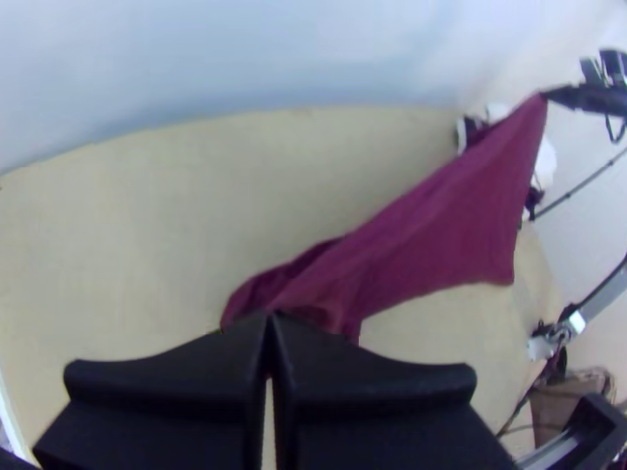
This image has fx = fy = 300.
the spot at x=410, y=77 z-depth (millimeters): 703
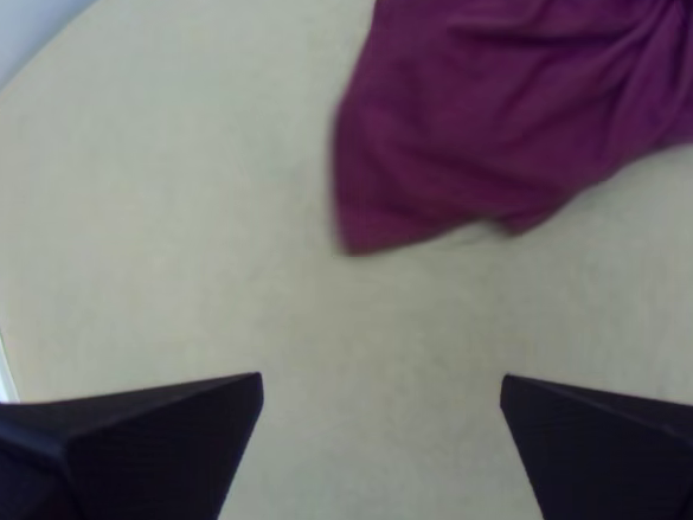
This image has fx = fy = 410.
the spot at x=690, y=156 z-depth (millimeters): 198
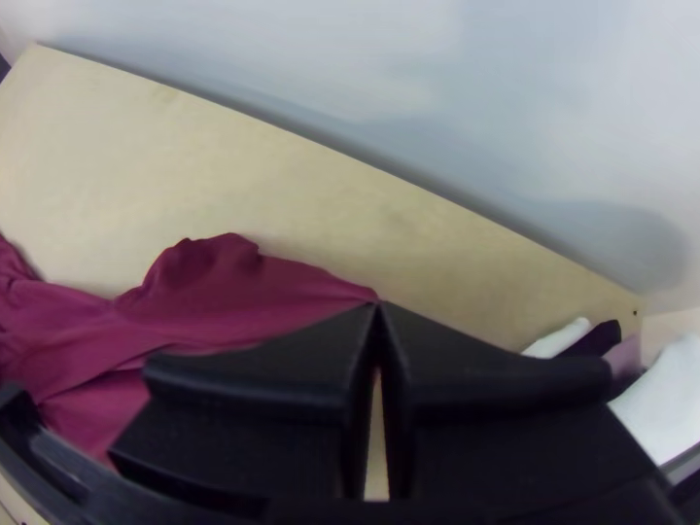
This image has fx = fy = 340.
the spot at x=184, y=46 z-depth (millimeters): 302
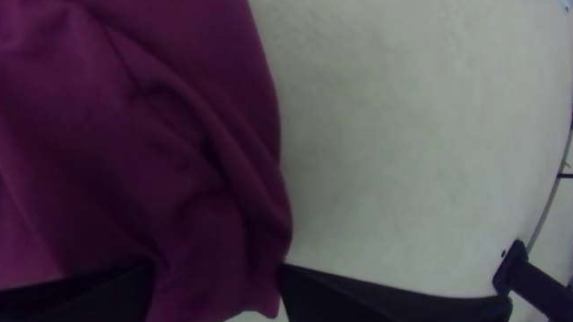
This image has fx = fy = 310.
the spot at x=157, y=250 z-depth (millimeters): 107
